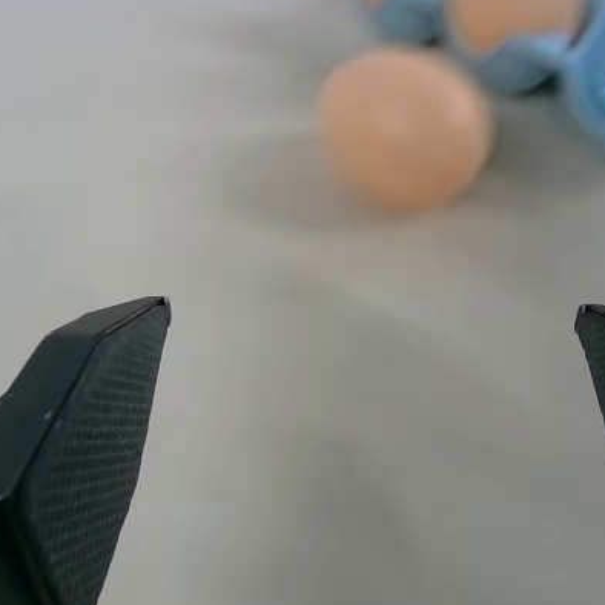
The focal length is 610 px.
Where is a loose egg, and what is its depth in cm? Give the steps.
Location: (406, 123)
Endpoints: (406, 48), (406, 211)
Size in the image = 211 - 48 = 163 px
Physical size ~ 4.2 cm
Distance from the camera = focal length * physical size / size in the image = 610 * 4.2 / 163 = 15.7 cm
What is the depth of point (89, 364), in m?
0.070
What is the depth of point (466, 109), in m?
0.147
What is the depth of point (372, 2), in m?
0.200
